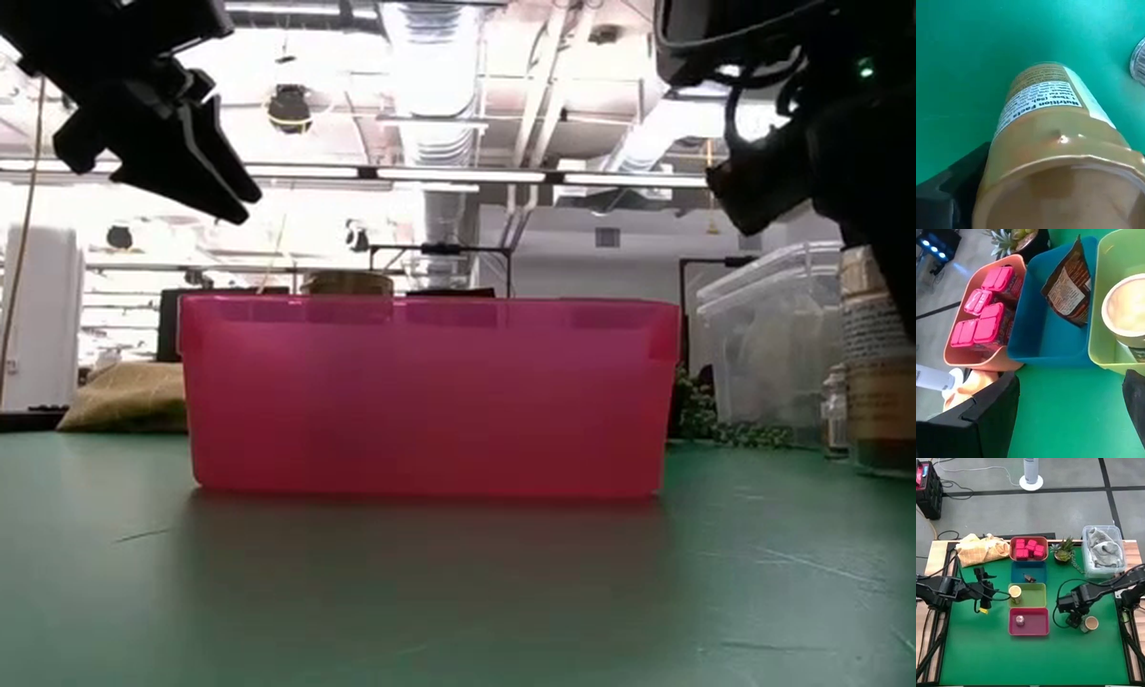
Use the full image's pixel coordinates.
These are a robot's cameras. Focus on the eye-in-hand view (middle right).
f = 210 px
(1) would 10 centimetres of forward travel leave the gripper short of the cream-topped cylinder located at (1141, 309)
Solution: no
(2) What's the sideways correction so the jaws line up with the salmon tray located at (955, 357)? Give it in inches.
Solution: 7 inches to the left, roughly.
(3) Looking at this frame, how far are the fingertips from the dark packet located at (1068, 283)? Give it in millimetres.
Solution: Distance is 184 millimetres.
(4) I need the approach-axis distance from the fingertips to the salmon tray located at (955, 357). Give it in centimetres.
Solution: Something like 24 centimetres.
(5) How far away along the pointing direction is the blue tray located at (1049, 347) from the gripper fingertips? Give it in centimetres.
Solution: About 23 centimetres along the axis.
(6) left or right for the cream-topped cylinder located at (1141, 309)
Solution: Easy: right.
